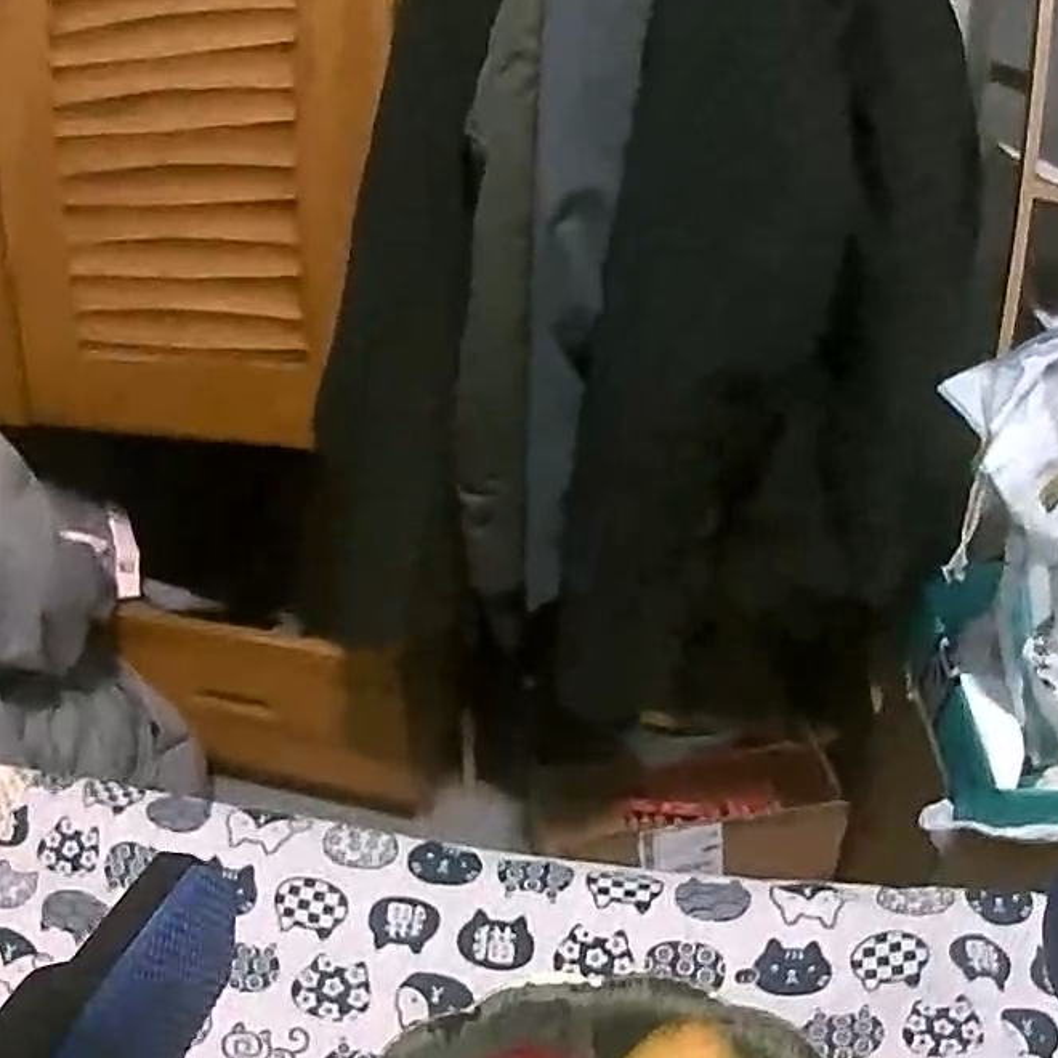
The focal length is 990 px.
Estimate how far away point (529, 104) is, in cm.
56.8
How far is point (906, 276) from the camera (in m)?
0.641
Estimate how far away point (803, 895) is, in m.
0.507
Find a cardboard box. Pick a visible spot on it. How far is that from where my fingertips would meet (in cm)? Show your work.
Where the fingertips would meet: pixel (631, 831), depth ≈ 13.1 cm
Cardboard box: pixel (760, 807), depth ≈ 87.9 cm
Forward = object depth − fingertip depth = 87.9 − 13.1 = 74.8 cm
Right of the fingertips ≈ 11.7 cm
Down from the fingertips ≈ 17.7 cm
Distance = √(forward² + right² + down²) = √(74.8² + 11.7² + 17.7²) = 77.8 cm
